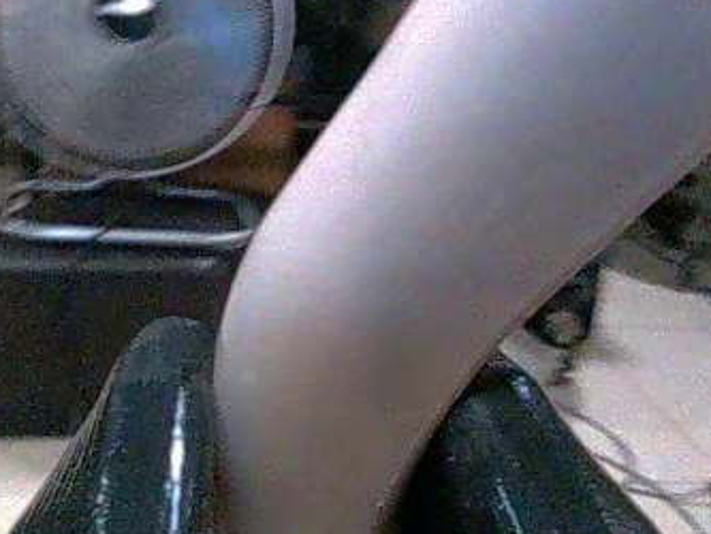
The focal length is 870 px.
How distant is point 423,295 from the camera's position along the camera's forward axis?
6.6 centimetres

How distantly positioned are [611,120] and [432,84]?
0.013m

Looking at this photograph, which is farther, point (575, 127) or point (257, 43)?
point (257, 43)

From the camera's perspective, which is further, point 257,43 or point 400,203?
point 257,43

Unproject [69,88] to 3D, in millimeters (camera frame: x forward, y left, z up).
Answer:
(1049, 360, 225)

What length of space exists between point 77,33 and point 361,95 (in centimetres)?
106.8

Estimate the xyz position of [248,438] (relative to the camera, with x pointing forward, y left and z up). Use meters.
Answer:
(0.072, 0.009, -0.014)

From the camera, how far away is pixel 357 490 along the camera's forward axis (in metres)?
0.073

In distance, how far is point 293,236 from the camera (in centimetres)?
7.0

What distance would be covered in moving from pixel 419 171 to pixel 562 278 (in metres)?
0.015

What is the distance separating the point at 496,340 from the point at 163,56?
1.062 metres

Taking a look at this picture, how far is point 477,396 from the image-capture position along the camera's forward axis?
0.076 meters

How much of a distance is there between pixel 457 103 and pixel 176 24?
106.9cm

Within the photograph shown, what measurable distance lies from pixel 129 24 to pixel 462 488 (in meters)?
1.069

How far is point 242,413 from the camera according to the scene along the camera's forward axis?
0.072 meters

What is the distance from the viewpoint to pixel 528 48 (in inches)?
2.48

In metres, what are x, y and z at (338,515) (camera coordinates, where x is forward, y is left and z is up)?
(0.074, 0.002, -0.021)

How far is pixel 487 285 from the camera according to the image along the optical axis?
67mm

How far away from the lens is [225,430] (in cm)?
7.4

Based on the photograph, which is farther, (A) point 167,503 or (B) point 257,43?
(B) point 257,43

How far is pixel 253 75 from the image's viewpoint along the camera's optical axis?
109.3 cm
